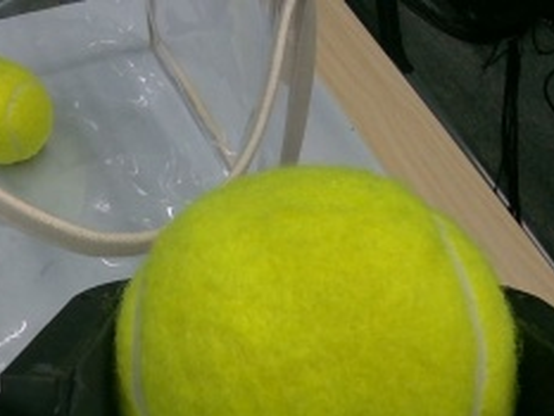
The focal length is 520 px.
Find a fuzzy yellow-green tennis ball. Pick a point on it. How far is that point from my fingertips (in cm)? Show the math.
Where the fingertips would meet: pixel (298, 324), depth ≈ 11.2 cm
Fuzzy yellow-green tennis ball: pixel (317, 329), depth ≈ 6.9 cm
Forward = object depth − fingertip depth = 6.9 − 11.2 = -4.3 cm
Right of the fingertips ≈ -0.1 cm
Down from the fingertips ≈ -0.2 cm
Total distance = √(forward² + right² + down²) = √((-4.3)² + (-0.1)² + (-0.2)²) = 4.3 cm
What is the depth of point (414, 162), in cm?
44.0
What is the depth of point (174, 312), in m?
0.075
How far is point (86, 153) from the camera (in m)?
0.375
